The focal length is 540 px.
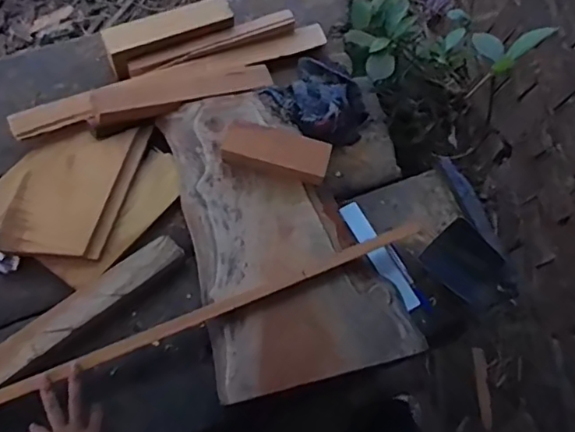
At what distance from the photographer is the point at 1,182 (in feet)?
2.618

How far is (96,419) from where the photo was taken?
69.5 cm

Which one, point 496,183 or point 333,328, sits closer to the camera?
point 333,328

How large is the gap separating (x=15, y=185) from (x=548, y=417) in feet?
4.436

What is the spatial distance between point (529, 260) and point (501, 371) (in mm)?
308

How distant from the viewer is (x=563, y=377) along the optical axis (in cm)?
135.9

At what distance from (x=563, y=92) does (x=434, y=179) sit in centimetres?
62.8

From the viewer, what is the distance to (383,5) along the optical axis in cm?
135.7

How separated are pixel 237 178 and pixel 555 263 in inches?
37.29

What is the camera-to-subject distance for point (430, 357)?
55.96 inches

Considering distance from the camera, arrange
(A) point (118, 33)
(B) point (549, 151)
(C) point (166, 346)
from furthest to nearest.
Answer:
(B) point (549, 151) → (A) point (118, 33) → (C) point (166, 346)

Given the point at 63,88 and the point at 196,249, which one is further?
the point at 63,88

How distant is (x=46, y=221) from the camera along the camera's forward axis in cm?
75.9

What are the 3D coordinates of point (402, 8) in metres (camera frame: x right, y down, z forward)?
(0.279, -0.504, 1.312)

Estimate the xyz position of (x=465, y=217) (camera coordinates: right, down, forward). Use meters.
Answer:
(0.286, 0.003, 0.868)

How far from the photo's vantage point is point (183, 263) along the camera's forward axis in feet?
2.658

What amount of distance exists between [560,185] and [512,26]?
1.584 ft

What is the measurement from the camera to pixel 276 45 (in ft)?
3.052

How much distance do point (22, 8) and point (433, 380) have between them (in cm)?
159.2

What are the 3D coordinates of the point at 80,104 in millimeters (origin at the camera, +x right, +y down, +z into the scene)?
(-313, -169, 817)

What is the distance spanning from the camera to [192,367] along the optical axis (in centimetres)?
76.2

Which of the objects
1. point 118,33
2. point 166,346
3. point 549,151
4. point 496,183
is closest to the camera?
point 166,346

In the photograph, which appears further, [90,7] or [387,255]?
[90,7]
